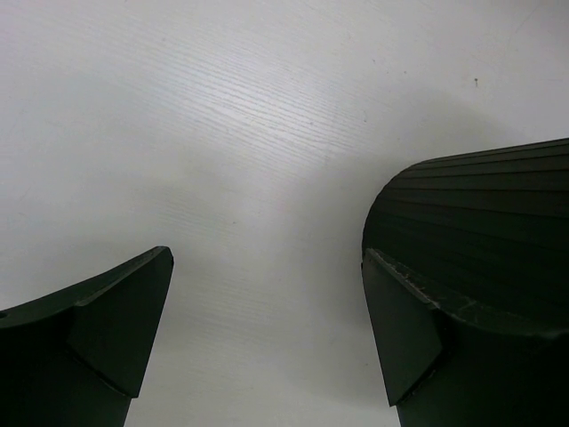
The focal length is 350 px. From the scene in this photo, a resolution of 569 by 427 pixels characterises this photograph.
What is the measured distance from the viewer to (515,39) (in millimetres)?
380

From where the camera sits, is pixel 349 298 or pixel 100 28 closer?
pixel 100 28

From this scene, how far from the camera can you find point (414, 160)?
14.77 inches

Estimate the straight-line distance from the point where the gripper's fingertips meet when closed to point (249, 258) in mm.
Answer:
202

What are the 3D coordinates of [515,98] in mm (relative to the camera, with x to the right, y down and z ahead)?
(268, -134, 390)

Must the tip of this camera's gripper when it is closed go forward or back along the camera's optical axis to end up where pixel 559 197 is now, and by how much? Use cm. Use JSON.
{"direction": "forward", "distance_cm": 2.7}

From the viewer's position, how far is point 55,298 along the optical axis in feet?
0.294

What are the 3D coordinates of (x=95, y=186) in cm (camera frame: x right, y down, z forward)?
(-16.2, -2.7, 30.9)

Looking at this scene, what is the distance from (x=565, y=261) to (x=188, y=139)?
0.284 m

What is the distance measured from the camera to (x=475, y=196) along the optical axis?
0.234m

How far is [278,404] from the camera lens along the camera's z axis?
37.8 centimetres

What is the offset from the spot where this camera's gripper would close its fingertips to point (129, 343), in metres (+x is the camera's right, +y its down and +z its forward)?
(-0.042, 0.023, -0.040)

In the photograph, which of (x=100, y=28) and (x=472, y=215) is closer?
(x=472, y=215)

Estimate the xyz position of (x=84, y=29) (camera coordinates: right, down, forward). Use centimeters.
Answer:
(-16.4, -15.8, 29.2)

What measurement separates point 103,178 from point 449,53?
369 mm

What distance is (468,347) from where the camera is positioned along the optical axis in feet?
0.222

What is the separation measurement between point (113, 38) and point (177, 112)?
0.260 ft

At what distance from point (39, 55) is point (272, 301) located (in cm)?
30.2

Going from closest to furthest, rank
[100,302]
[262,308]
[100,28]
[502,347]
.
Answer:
[502,347], [100,302], [100,28], [262,308]

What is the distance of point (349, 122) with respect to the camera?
353 mm

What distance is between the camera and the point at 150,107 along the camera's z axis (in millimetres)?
311

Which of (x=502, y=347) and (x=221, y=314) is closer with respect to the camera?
(x=502, y=347)

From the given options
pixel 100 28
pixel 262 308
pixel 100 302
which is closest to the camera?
pixel 100 302

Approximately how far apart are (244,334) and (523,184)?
27.5 centimetres

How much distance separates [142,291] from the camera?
0.120m

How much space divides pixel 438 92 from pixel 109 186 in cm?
34.5

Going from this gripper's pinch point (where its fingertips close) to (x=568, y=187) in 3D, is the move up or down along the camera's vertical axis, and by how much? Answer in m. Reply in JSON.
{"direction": "up", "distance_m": 0.032}
